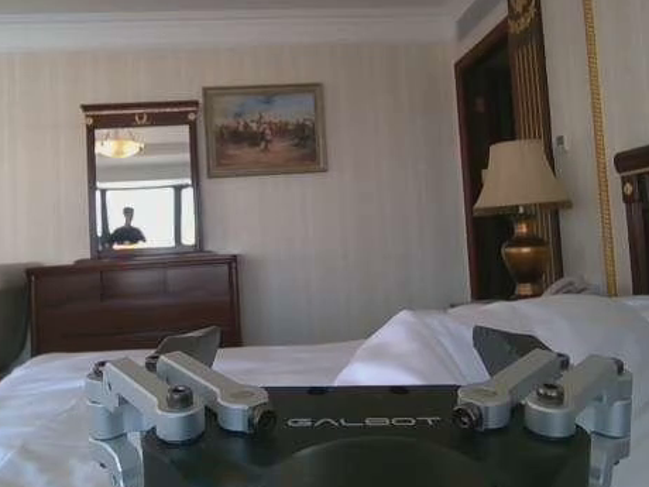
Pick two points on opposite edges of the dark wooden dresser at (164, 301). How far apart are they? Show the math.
Real size ≈ 111.7 cm
Edge pixels: (31, 308), (237, 298)
Apparent size = √((237 − 31)² + (308 − 298)²) = 206 px
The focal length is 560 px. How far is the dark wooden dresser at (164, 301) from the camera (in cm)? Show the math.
Distance from the camera = focal length × real size / apparent size = 560 × 111.7 / 206 = 303.7 cm
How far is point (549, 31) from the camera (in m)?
2.637
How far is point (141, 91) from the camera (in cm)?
362.1
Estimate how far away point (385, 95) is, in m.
3.812
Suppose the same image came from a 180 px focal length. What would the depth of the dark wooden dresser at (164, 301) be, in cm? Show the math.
Distance from the camera = focal length × real size / apparent size = 180 × 111.7 / 206 = 97.6 cm
